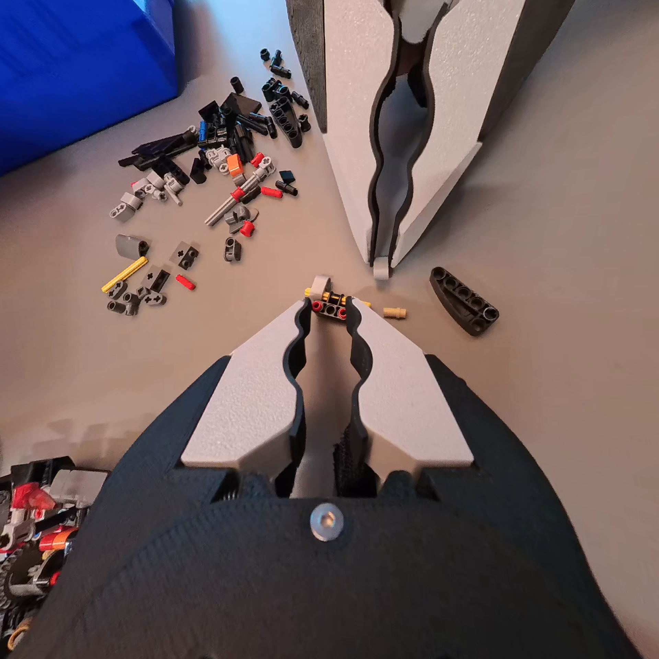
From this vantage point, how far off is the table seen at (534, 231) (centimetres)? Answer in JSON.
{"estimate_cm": 14.5}
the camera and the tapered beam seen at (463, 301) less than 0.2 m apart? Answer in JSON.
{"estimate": true}
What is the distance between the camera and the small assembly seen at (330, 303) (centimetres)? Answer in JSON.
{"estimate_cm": 15.7}
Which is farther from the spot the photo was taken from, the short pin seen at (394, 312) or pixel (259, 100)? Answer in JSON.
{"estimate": "pixel (259, 100)"}
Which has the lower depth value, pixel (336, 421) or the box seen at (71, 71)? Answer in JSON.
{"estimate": "pixel (336, 421)"}
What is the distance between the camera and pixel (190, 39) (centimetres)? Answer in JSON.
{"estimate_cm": 25.2}
